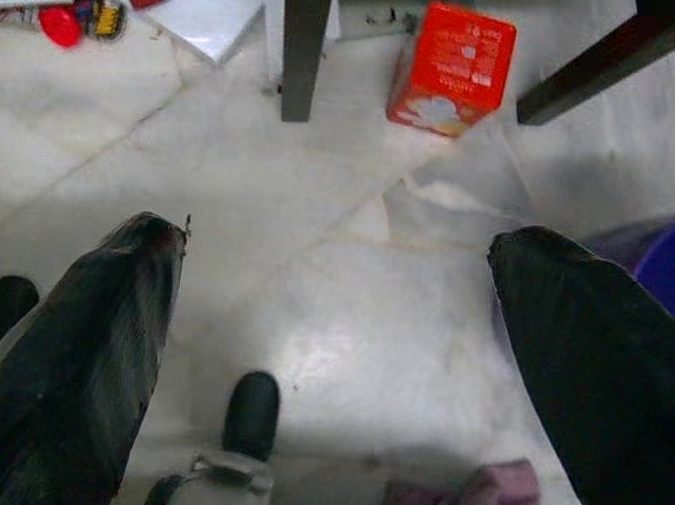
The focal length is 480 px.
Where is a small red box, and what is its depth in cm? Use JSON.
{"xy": [452, 71], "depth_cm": 56.5}
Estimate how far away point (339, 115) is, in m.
0.676
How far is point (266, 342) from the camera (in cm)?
65.1
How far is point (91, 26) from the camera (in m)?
0.649
